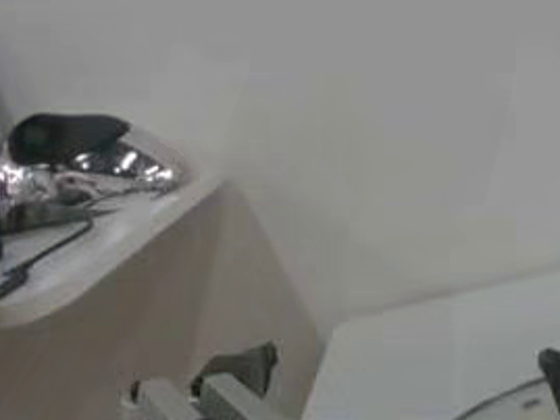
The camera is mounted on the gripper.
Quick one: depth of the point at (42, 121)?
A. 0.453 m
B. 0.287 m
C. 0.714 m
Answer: C
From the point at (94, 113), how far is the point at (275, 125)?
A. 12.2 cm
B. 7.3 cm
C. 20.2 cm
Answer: C
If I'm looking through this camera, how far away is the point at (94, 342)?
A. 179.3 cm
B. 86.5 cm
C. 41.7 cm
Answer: B
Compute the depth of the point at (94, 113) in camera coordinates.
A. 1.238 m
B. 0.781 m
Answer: B
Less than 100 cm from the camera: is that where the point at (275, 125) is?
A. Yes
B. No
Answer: A
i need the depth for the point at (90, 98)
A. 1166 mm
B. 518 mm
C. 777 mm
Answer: C
